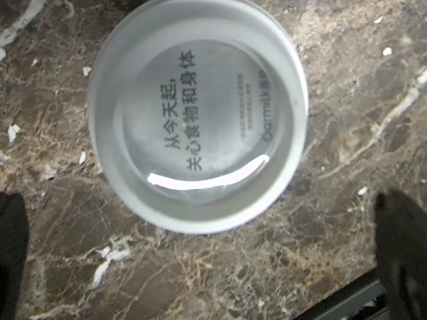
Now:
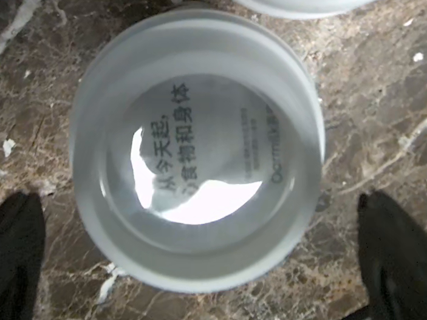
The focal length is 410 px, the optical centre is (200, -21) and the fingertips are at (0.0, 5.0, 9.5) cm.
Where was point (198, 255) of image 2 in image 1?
[202, 204]
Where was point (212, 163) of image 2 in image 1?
[212, 122]
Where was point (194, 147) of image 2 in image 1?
[198, 108]
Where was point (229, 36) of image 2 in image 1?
[230, 8]
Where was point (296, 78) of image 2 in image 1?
[286, 50]
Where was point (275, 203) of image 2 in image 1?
[266, 157]
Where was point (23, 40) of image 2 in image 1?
[33, 30]
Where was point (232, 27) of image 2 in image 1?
[232, 2]
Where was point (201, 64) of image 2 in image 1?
[206, 32]
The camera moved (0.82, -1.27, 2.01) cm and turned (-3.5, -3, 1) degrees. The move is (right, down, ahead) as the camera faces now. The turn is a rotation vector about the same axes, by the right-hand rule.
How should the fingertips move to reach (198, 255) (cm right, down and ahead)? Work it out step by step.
Same point in image 1: (202, 204)
Lens distortion: small
Corrected for the turn = (202, 204) rotated by (3.5, 3, -1) degrees = (227, 173)
Shift in y = 173 − 255 = -82 px
Pixels from centre = 173 − (-21) = 194 px
Depth = (focal length × move down − pixels from centre × move ahead) / shift = (410 × (-1.27) − 194 × 2.01) / (-82) = (-520.7 − 389.94) / (-82) = -910.64 / (-82) = 11.1 cm
Right of the camera ≈ 0.0 cm
Down from the camera ≈ 7.0 cm
From the fingertips = (right, down, depth) − fingertips = (0.0, 7.0, 11.1) − (0.0, 5.0, 9.5) = (0.0, 2.0, 1.6) cm
If I closed now, would that point be between the fingertips? no
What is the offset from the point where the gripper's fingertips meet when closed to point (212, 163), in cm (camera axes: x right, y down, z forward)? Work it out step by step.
Same point in image 1: (212, 122)
Lens distortion: small
Corrected for the turn = (212, 122) rotated by (3.5, 3, -1) degrees = (235, 94)
Shift in y = 94 − 163 = -69 px
Pixels from centre = 94 − (-21) = 115 px
Depth = (focal length × move down − pixels from centre × move ahead) / shift = (410 × (-1.27) − 115 × 2.01) / (-69) = (-520.7 − 231.15) / (-69) = -751.85 / (-69) = 10.9 cm
Right of the camera ≈ 0.3 cm
Down from the camera ≈ 4.6 cm
From the fingertips = (right, down, depth) − fingertips = (0.3, 4.6, 10.9) − (0.0, 5.0, 9.5) = (0.3, -0.4, 1.4) cm
If I closed now, would that point be between the fingertips? maybe
